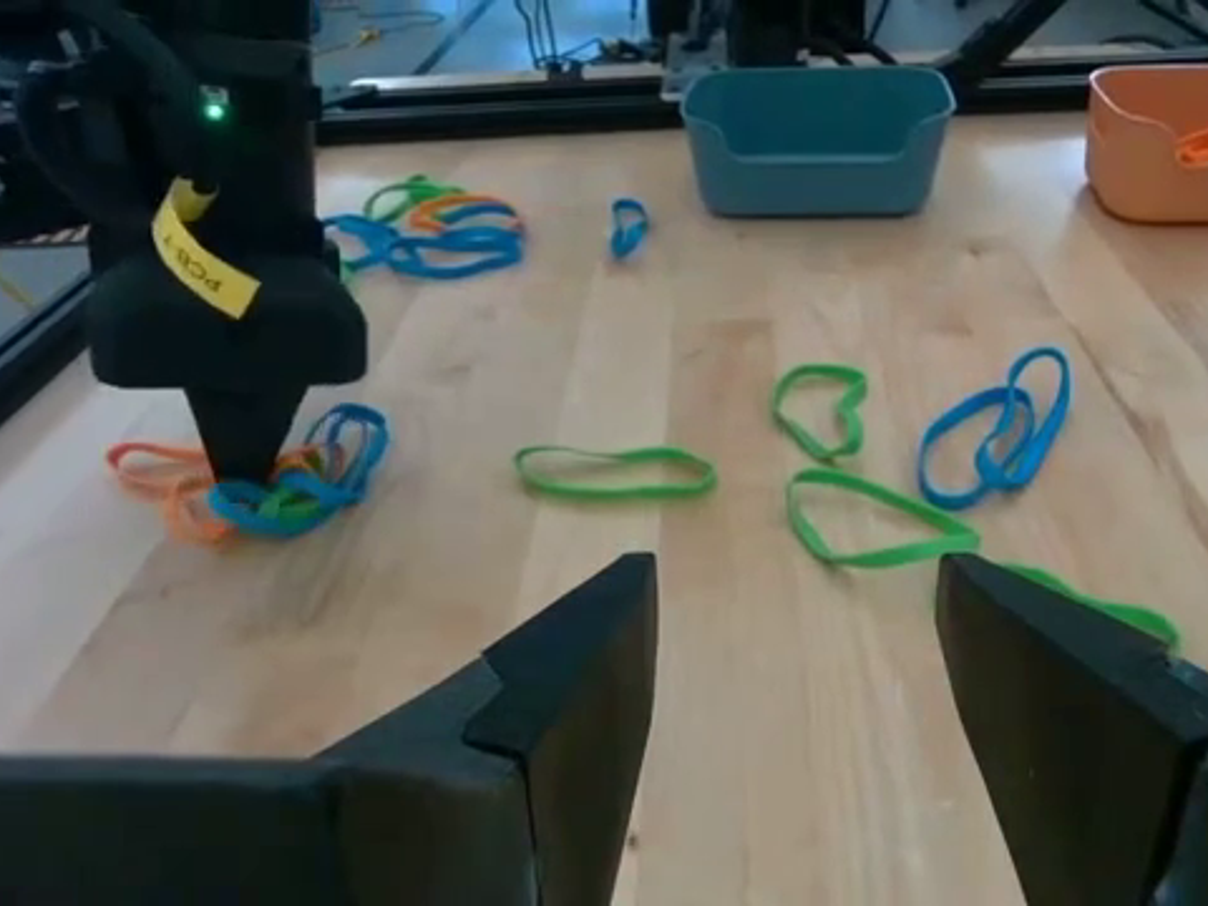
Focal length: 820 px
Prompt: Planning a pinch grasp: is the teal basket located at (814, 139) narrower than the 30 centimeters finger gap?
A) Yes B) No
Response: A)

